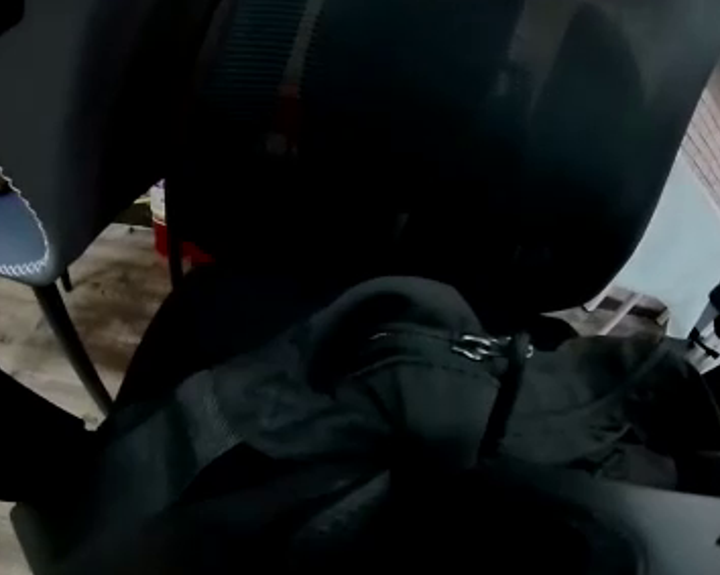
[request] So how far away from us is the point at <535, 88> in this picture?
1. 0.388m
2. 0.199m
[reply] 2
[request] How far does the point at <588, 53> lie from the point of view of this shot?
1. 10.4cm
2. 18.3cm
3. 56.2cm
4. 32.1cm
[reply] 2
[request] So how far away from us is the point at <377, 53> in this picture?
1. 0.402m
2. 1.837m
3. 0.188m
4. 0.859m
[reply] 3
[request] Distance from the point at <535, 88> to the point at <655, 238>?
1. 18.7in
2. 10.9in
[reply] 1
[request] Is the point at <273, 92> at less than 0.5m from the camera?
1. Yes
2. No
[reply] 1
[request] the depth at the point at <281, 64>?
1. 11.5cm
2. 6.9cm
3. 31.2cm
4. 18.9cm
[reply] 4
